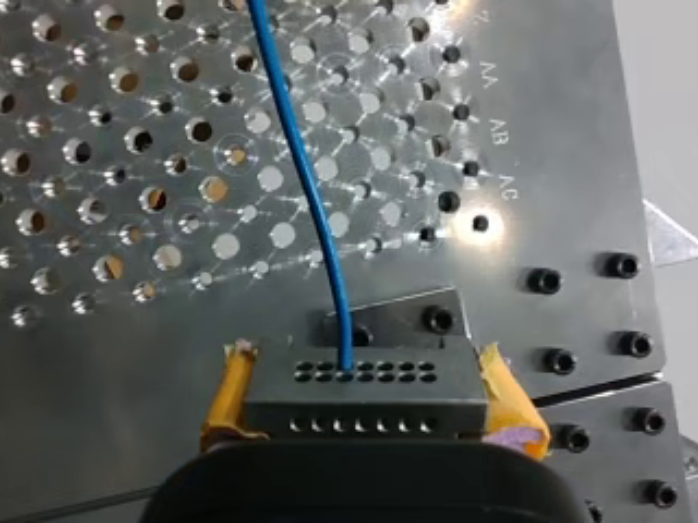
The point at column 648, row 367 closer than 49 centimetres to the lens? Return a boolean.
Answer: true
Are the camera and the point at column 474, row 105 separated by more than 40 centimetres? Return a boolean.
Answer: false
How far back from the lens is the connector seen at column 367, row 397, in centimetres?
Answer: 11
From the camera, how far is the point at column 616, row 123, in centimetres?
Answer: 24
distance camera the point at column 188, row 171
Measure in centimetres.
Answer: 22
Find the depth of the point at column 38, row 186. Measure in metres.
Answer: 0.22
